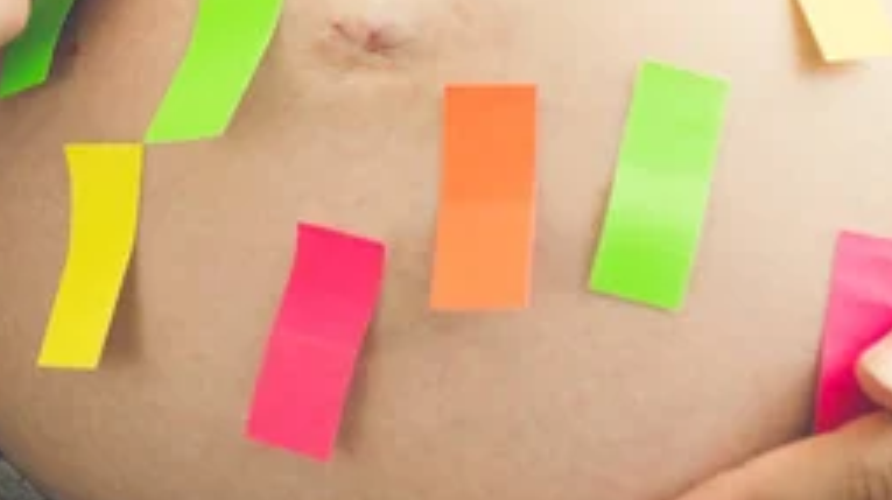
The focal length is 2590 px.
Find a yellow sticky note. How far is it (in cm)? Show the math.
Location: (96, 250)
Opposite edges: (71, 365), (117, 145)
Size in pixels = sqrt((117 - 71)^2 + (365 - 145)^2) = 225 px
Actual size: about 5.0 cm
Depth = focal length * actual size / size in pixels = 2590 * 5.0 / 225 = 57.6 cm
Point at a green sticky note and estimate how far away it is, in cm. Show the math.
Location: (659, 187)
Opposite edges: (634, 298), (683, 71)
Size in pixels = sqrt((683 - 634)^2 + (298 - 71)^2) = 232 px
Actual size: about 4.9 cm
Depth = focal length * actual size / size in pixels = 2590 * 4.9 / 232 = 54.7 cm
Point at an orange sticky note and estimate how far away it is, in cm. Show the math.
Location: (484, 197)
Opposite edges: (477, 309), (491, 85)
Size in pixels = sqrt((491 - 477)^2 + (309 - 85)^2) = 224 px
Actual size: about 4.7 cm
Depth = focal length * actual size / size in pixels = 2590 * 4.7 / 224 = 54.3 cm
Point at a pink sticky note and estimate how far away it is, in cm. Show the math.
Location: (316, 340)
Opposite edges: (285, 445), (348, 236)
Size in pixels = sqrt((348 - 285)^2 + (445 - 236)^2) = 218 px
Actual size: about 4.6 cm
Depth = focal length * actual size / size in pixels = 2590 * 4.6 / 218 = 54.7 cm
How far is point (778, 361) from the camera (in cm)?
54.4
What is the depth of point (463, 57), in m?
0.558
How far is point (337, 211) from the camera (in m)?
0.554
